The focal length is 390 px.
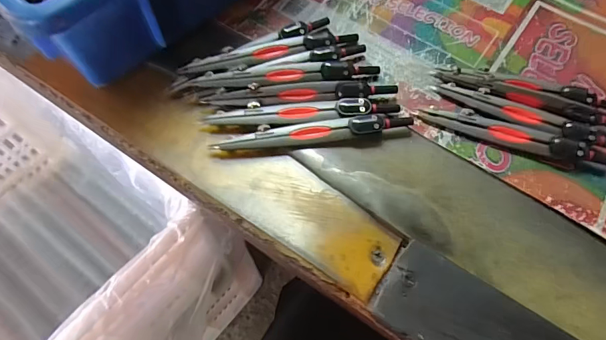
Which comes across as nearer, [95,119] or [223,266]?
[95,119]

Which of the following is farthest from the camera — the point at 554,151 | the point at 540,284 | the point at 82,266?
the point at 82,266

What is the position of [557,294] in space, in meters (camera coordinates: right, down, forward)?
(0.144, 0.070, 0.215)

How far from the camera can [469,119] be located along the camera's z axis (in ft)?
0.847

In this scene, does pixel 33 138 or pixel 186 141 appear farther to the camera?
pixel 33 138

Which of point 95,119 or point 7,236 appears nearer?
point 95,119

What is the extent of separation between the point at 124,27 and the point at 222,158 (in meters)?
0.106

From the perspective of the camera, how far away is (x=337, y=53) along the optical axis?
0.281 metres

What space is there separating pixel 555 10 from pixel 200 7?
0.951 ft

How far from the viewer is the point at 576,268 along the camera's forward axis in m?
0.221

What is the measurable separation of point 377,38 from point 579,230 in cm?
19.2

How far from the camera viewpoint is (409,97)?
0.907 feet

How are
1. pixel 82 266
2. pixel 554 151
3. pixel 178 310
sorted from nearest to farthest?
pixel 554 151
pixel 178 310
pixel 82 266

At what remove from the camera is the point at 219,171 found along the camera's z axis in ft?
0.819

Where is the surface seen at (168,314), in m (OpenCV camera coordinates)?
(-0.166, 0.180, 0.497)

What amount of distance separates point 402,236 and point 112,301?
0.806 feet

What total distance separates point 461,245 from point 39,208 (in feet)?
1.890

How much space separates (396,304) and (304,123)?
0.123 meters

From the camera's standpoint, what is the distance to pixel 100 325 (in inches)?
13.06

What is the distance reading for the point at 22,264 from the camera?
54.0cm

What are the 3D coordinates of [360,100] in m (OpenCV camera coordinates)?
(0.039, -0.047, 0.260)

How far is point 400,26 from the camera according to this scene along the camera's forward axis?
308 mm

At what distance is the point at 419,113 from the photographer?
26.8 cm
